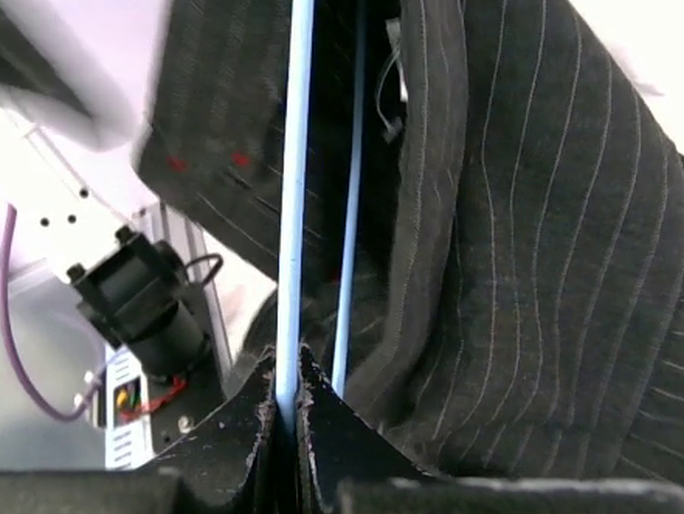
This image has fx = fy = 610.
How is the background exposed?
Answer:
The pale background is very bright and washed out in places.
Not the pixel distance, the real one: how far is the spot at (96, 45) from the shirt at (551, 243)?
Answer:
62 cm.
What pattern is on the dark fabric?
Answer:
Pinstripes
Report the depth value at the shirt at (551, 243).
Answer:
19 cm.
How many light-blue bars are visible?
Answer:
Two
